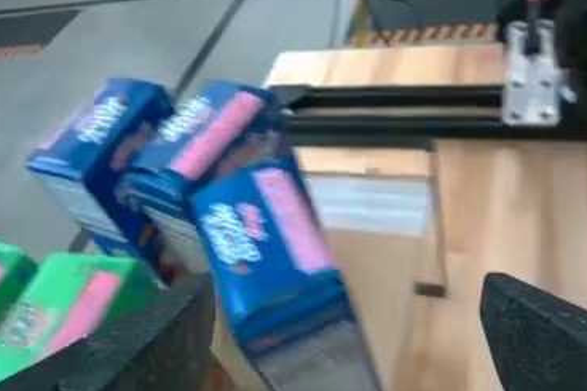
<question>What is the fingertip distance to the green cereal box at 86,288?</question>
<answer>roughly 122 mm</answer>
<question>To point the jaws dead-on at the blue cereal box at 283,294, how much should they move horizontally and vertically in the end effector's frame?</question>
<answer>17 mm left; 29 mm down</answer>
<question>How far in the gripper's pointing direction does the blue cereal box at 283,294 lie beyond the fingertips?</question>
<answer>roughly 51 mm</answer>
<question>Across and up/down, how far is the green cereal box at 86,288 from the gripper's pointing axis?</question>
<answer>90 mm left; 39 mm down</answer>
